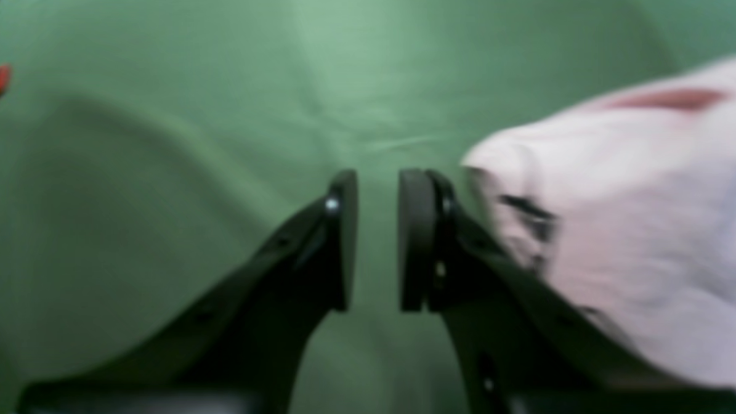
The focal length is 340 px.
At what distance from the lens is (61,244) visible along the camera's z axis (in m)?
0.256

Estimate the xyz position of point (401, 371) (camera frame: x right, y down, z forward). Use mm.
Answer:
(20, 97, 194)

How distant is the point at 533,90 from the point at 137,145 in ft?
0.969

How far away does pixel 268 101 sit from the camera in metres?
0.257

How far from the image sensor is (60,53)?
307 mm

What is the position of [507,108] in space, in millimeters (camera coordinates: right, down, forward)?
(94, -66, 222)

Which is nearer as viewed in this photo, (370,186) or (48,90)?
(370,186)

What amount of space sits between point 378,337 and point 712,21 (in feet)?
0.996

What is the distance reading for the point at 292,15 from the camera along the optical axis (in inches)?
10.65

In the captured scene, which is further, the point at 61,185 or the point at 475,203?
the point at 61,185

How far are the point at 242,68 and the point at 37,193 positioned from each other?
191 millimetres

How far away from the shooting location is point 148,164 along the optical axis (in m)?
0.260

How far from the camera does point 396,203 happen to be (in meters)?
0.220

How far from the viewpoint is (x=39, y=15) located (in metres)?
0.328

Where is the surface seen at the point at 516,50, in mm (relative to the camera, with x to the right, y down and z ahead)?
(104, -110, 231)

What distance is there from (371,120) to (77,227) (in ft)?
0.766

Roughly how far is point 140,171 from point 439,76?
0.765 feet

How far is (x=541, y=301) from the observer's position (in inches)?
2.48

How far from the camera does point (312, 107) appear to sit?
0.818 ft

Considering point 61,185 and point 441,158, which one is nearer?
point 441,158

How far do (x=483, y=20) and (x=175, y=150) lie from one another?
248mm
